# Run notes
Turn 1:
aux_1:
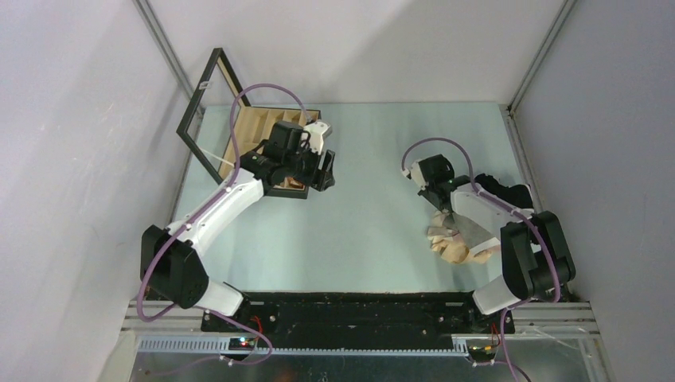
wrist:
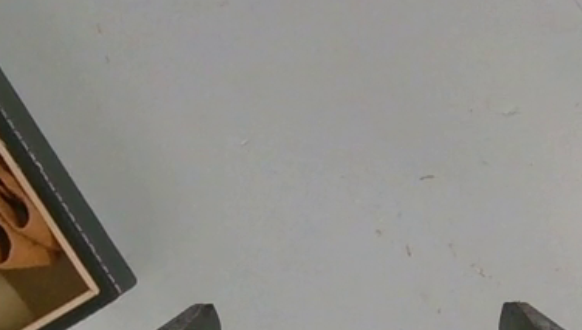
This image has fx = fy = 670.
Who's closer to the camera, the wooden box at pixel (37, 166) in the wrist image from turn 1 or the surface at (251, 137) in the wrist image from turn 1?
the wooden box at pixel (37, 166) in the wrist image from turn 1

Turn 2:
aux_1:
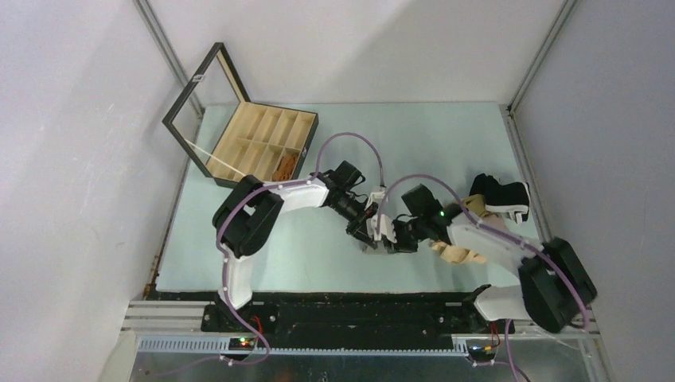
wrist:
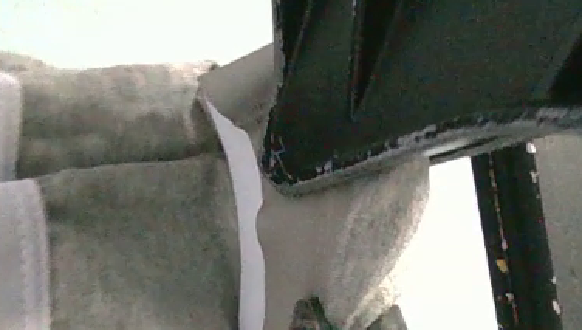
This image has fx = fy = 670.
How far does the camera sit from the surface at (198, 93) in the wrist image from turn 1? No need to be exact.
32 centimetres

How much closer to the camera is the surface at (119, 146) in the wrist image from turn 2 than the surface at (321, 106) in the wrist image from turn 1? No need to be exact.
18 centimetres

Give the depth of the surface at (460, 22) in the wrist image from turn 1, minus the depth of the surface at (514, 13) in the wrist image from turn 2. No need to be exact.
24 centimetres

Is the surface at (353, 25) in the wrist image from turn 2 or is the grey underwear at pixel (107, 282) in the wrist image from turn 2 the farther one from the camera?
the grey underwear at pixel (107, 282) in the wrist image from turn 2

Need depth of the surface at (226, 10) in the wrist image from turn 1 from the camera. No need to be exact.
33 centimetres

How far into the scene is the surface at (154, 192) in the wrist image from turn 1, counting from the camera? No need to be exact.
32 centimetres

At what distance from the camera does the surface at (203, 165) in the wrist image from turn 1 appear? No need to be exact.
32 centimetres

